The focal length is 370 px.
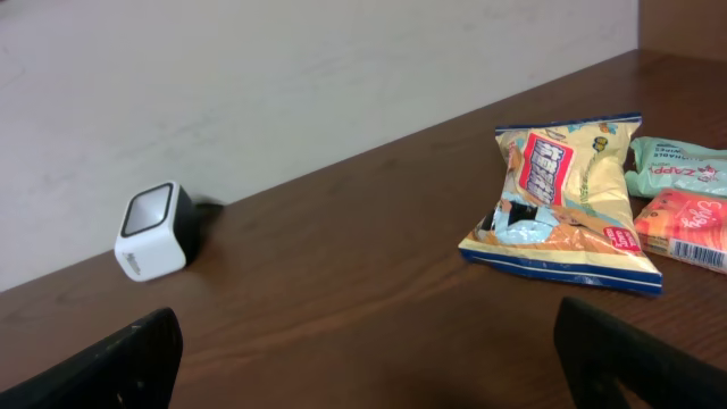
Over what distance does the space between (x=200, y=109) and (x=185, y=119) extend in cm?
2.8

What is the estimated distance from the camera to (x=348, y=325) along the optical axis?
312 mm

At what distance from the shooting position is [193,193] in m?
0.602

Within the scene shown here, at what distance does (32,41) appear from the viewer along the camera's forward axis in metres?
0.473

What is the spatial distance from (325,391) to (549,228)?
0.200 m

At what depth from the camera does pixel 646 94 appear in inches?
18.22

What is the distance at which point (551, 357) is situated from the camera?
236mm

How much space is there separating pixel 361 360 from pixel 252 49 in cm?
43.3

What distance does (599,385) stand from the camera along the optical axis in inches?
3.18

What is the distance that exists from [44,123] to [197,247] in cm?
28.4

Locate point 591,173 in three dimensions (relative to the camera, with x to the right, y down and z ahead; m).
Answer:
(0.205, -0.026, 0.325)

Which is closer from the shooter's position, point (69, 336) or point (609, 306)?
point (609, 306)

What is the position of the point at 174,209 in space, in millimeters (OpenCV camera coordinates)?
(-251, 9, 495)

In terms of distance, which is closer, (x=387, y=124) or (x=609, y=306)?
(x=609, y=306)

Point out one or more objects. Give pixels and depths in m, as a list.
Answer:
- white scanner [157, 231]: 0.461 m
- green packet [684, 167]: 0.297 m

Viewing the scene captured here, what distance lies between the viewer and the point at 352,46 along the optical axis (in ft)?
1.722

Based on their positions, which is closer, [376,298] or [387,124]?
[376,298]

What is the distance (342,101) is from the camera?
1.842 feet
